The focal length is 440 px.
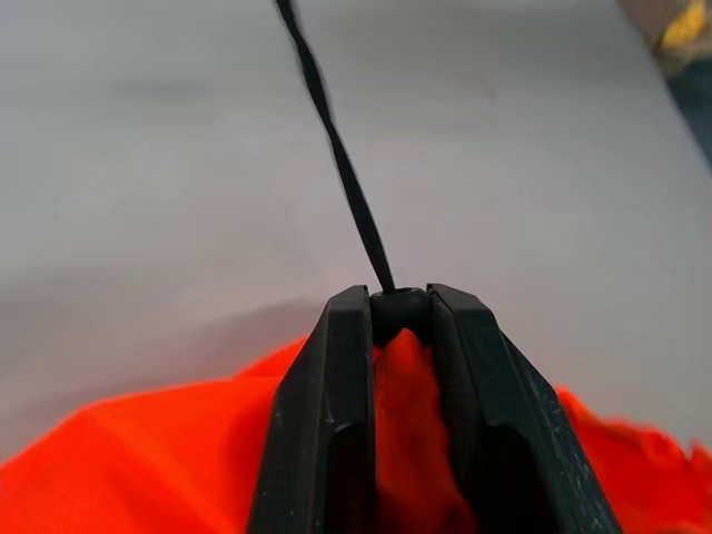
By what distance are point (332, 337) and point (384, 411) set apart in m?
0.017

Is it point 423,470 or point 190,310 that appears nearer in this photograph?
point 423,470

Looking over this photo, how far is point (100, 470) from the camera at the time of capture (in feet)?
0.279

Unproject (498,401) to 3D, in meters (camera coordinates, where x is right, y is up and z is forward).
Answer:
(0.020, -0.018, 0.061)

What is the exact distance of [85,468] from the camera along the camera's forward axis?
8.6 centimetres

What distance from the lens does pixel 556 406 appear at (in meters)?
0.063

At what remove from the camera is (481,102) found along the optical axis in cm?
18.1

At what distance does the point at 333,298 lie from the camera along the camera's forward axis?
0.088 metres

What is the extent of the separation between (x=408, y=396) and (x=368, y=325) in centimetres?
1.5

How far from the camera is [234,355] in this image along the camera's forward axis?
11.7cm

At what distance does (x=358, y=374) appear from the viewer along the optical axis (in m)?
0.064

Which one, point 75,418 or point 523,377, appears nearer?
point 523,377

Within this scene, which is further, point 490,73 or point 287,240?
point 490,73

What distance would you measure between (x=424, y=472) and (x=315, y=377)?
2.3 centimetres

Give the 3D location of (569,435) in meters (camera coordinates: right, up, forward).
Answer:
(0.029, -0.023, 0.060)

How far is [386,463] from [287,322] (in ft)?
0.202

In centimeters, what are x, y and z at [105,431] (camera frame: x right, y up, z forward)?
(-5.1, -3.3, 8.7)

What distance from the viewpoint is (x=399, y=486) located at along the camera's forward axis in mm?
67

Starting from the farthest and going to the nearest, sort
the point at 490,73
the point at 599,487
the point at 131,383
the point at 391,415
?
the point at 490,73
the point at 131,383
the point at 391,415
the point at 599,487

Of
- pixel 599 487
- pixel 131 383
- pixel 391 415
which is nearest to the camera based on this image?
pixel 599 487

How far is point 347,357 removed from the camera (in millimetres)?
68

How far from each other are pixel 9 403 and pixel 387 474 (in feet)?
0.312
